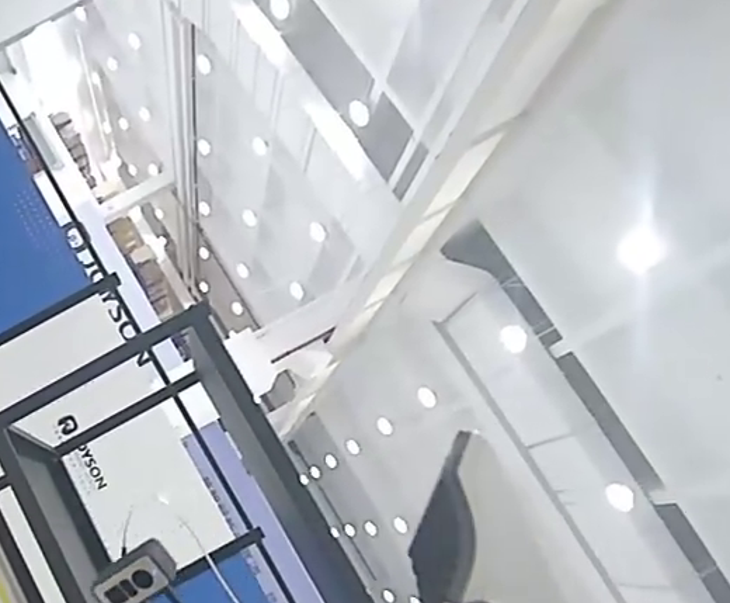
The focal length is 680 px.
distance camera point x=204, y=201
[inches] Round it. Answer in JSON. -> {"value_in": 272}
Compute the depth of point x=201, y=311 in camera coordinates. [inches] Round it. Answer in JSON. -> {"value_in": 38}
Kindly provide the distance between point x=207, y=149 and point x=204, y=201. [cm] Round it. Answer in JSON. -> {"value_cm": 52}
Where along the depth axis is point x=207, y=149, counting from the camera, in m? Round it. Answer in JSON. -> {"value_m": 6.68}
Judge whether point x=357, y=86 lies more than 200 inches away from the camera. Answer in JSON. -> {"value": true}
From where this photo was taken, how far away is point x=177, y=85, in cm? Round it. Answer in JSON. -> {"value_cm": 620}
